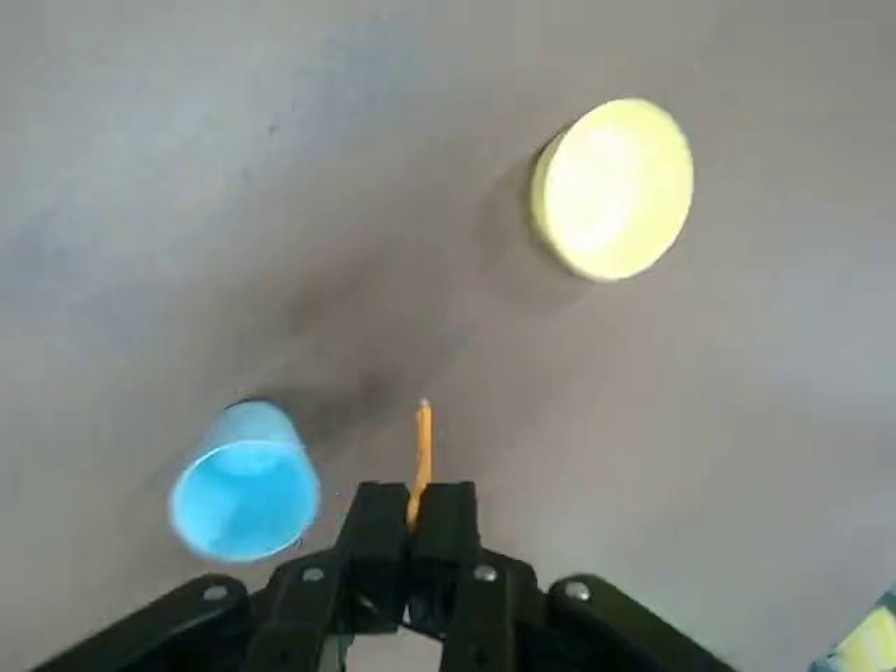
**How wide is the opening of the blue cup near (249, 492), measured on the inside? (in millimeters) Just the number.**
67

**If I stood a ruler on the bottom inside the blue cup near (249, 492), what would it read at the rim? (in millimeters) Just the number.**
76

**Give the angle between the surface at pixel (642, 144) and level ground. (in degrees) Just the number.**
69

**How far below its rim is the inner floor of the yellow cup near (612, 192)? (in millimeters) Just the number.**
45

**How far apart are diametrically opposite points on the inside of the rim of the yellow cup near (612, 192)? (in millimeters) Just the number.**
112

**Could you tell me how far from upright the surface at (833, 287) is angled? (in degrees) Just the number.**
90

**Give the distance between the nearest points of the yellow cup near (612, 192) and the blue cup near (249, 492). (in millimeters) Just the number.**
204

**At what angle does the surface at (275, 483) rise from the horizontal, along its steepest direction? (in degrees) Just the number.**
79

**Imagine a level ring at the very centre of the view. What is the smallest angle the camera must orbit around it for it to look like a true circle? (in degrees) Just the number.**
25

